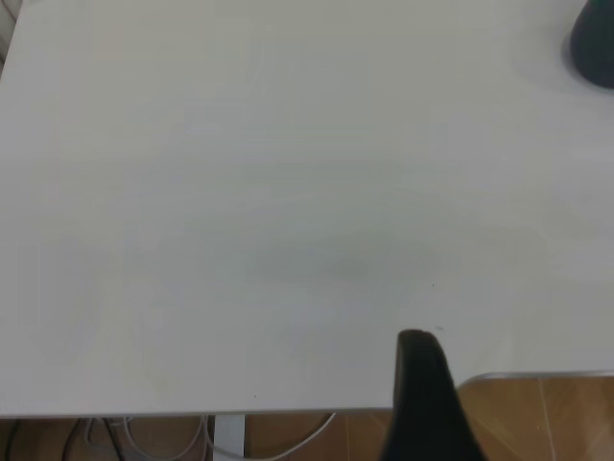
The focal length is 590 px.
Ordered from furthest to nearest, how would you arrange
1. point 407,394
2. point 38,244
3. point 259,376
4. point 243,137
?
point 243,137 → point 38,244 → point 259,376 → point 407,394

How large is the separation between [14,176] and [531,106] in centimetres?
48.5

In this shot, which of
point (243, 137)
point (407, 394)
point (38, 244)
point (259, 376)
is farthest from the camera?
point (243, 137)

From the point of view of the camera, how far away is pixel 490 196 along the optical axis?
519mm

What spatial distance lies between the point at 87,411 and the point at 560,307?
0.376 m

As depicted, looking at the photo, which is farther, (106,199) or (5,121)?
(5,121)

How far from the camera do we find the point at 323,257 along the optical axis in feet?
1.638

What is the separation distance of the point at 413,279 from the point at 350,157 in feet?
0.432

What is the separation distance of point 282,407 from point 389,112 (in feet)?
0.954

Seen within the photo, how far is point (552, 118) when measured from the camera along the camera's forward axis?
553mm

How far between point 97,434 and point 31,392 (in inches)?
37.06

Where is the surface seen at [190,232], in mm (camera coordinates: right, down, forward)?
(-108, -4, 514)

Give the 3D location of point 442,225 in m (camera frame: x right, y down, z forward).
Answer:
(0.112, -0.011, 0.508)

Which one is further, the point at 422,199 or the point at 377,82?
the point at 377,82

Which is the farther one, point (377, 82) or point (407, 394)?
point (377, 82)

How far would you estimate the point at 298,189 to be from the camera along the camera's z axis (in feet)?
1.737

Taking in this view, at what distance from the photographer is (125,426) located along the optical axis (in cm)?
130.1

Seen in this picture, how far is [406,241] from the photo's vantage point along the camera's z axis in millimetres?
503

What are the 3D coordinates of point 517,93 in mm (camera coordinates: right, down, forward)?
(195, -138, 567)

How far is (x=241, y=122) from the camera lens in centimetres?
56.4

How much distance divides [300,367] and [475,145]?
259mm

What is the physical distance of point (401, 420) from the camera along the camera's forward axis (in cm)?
9.3

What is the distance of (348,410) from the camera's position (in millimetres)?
445
